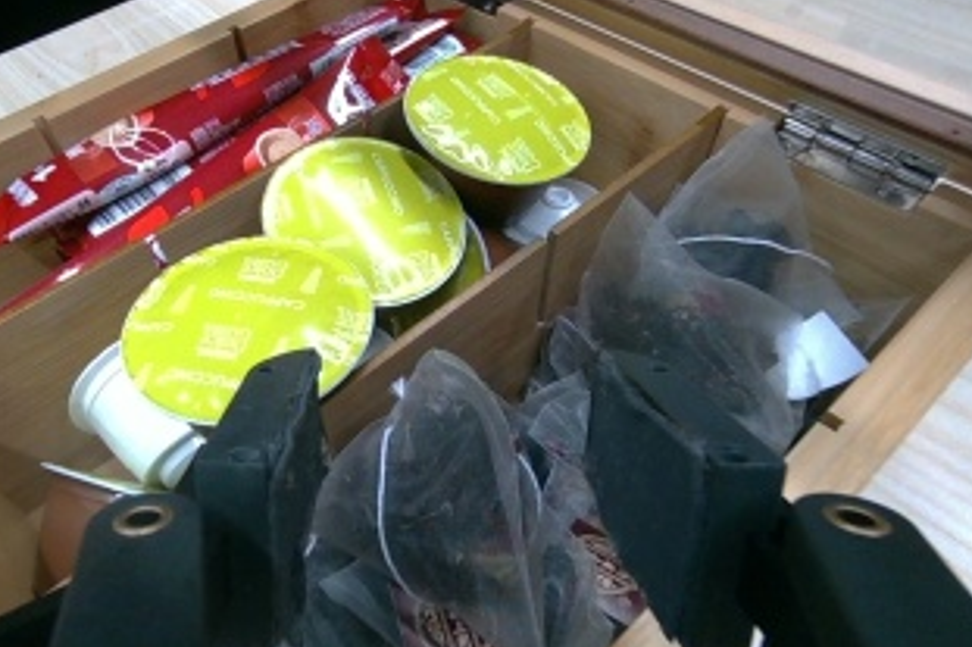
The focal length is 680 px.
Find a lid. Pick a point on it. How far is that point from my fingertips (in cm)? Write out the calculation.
Where the fingertips would meet: pixel (449, 395), depth ≈ 11.2 cm
Lid: pixel (260, 298), depth ≈ 14.5 cm
Ahead = object depth − fingertip depth = 14.5 − 11.2 = 3.3 cm
Right of the fingertips ≈ -3.8 cm
Down from the fingertips ≈ -1.9 cm
Distance = √(ahead² + right² + down²) = √(3.3² + (-3.8)² + (-1.9)²) = 5.4 cm
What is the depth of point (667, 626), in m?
0.074
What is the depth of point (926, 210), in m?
0.156
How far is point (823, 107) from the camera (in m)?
0.165
